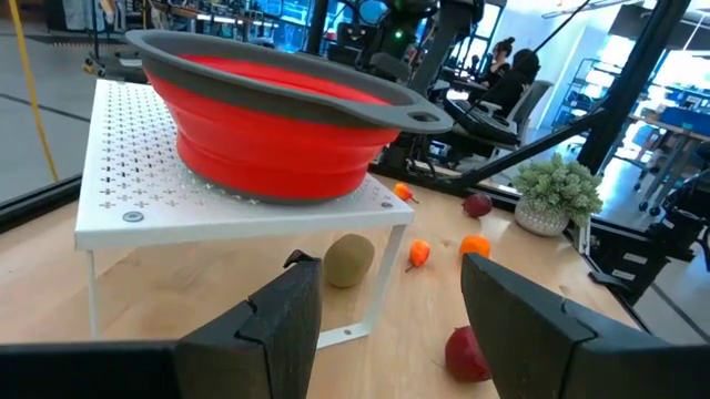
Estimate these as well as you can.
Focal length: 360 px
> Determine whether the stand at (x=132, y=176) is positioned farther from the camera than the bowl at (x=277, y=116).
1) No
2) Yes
2) Yes
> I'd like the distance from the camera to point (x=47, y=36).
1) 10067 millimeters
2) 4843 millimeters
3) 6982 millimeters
2) 4843 millimeters
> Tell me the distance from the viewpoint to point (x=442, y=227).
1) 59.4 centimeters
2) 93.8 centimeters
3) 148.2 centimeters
1) 59.4 centimeters
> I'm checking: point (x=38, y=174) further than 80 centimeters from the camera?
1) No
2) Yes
2) Yes
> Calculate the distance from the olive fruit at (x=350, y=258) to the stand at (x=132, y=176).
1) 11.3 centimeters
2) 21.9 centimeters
2) 21.9 centimeters
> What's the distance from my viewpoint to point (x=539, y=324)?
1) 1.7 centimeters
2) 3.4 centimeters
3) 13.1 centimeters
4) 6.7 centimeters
4) 6.7 centimeters
